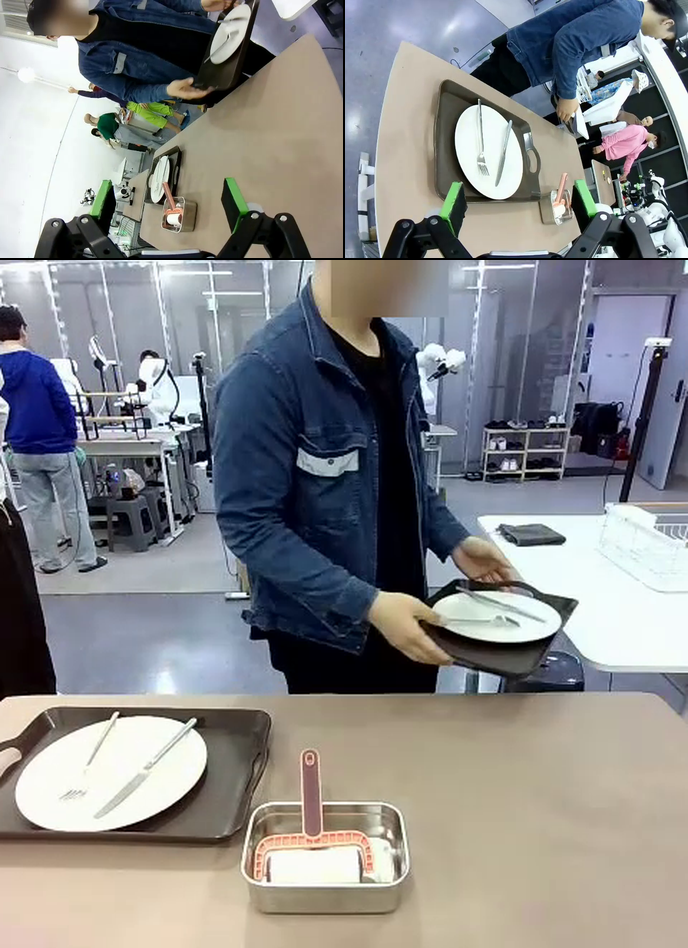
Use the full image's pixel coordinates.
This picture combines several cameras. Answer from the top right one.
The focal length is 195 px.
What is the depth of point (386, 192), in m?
0.266
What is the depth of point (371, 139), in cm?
104.7
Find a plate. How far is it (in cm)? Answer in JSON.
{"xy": [491, 144], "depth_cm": 52.1}
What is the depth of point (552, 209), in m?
0.593
